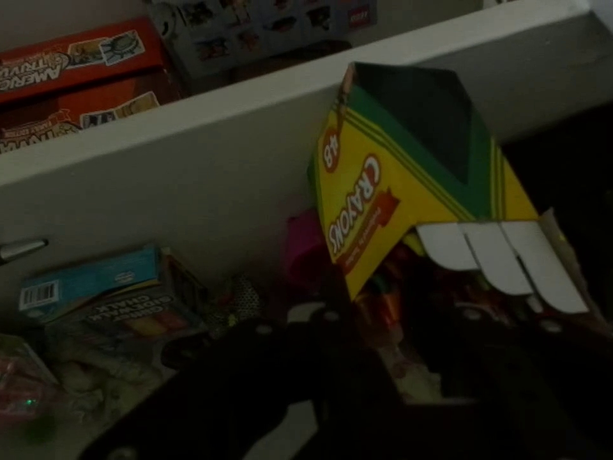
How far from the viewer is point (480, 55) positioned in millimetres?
215

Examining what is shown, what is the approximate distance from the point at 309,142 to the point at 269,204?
0.164 feet

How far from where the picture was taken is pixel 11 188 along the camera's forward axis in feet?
0.717

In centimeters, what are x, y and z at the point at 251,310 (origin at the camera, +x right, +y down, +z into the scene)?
(-3.5, 5.2, 29.9)

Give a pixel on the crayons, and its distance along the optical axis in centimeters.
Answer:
(382,309), 19.8 centimeters

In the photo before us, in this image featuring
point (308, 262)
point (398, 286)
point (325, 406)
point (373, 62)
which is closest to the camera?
point (325, 406)

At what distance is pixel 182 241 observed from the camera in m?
0.284

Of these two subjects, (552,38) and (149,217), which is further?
(149,217)

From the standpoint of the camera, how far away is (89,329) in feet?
0.976

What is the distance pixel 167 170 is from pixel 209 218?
0.047 m

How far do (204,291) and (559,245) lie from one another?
233 mm

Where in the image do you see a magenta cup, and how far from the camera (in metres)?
(302, 249), 0.269 metres

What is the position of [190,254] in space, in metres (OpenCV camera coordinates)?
(-0.074, 0.016, 0.297)

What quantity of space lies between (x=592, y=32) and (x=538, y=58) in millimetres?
24

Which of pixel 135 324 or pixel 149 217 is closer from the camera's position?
pixel 149 217

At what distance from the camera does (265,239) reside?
0.998 feet

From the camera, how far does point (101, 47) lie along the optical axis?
43.3 centimetres

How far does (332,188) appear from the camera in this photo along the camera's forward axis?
22.4cm

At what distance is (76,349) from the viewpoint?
345 millimetres

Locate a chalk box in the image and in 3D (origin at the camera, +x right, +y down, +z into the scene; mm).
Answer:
[105, 288], at (-115, 33, 263)
